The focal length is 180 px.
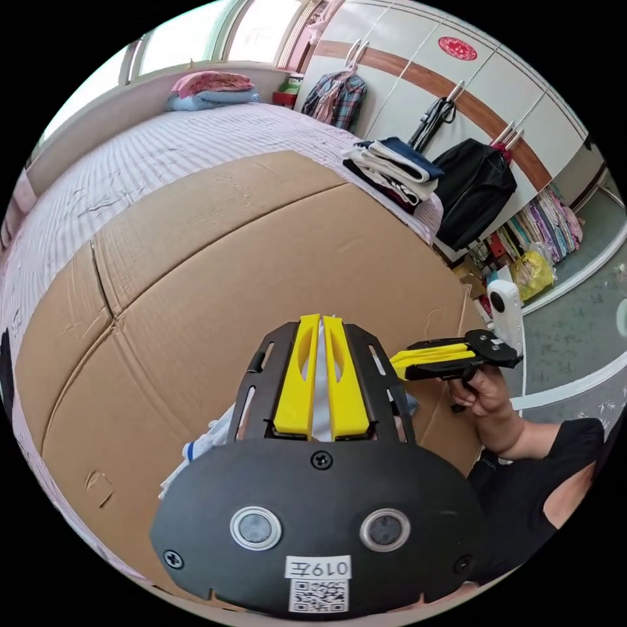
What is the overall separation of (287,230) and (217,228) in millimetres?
135

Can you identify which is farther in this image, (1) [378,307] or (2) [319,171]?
(2) [319,171]

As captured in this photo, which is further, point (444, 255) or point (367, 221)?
point (444, 255)

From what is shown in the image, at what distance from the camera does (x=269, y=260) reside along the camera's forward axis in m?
0.29

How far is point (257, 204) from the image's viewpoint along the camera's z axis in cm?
33.6

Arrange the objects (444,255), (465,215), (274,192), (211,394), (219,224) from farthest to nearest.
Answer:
(444,255)
(465,215)
(274,192)
(219,224)
(211,394)

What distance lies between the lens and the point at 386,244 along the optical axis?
0.41 meters

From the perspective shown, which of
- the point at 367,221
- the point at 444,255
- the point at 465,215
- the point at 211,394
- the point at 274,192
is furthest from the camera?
the point at 444,255

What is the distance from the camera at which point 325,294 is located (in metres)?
0.30

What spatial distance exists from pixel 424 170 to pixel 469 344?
559 millimetres

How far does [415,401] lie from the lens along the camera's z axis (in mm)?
257

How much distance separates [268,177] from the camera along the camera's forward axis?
0.39 meters

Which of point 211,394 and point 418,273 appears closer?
point 211,394

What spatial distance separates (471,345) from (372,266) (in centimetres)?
23.9

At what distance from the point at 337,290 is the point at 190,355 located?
0.25 m

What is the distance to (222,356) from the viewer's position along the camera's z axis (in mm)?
221

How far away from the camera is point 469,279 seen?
137.2 centimetres

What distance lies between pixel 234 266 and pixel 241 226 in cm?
9.7

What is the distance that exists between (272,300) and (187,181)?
0.40 m

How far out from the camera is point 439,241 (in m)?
1.58

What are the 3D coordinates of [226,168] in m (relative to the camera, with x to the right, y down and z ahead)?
(-0.242, -0.402, 0.359)

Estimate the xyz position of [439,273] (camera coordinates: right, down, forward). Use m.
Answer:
(0.346, -0.123, 0.441)

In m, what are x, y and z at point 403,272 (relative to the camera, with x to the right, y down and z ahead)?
(0.202, -0.104, 0.388)
